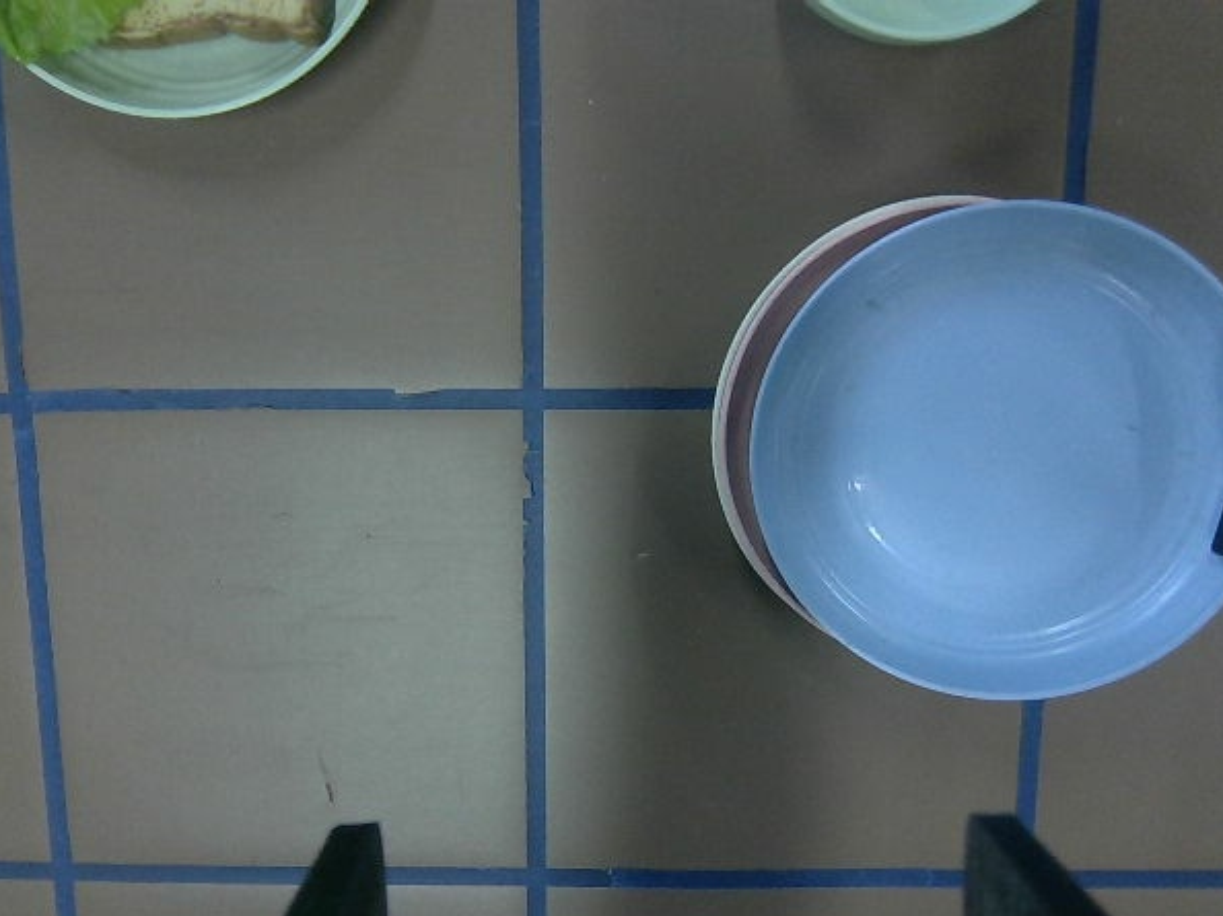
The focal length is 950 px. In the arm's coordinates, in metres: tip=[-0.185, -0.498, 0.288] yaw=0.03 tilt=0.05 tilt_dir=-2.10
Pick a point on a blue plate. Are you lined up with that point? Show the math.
Blue plate: at (997, 462)
Spot straight below the gripper: (636, 526)
Offset right in the picture: about 0.154 m
Offset up in the picture: about 0.033 m
Picture right, in the arm's axes = (cos(yaw), sin(yaw)) = (cos(0.03), sin(0.03)) = (1.000, 0.030)
Picture up, in the arm's axes = (-sin(yaw), cos(yaw)) = (-0.030, 1.000)
Move = offset right * picture right + offset up * picture up = 0.154 * (1.000, 0.030) + 0.033 * (-0.030, 1.000) = (0.153, 0.038) m
Target = tip + move = (-0.185, -0.498) + (0.153, 0.038) = (-0.032, -0.460) m
Distance to move = sqrt(0.153^2 + 0.038^2) = 0.158 m
Lined up (within 0.02 m)? 0.158 >= 0.02, so no
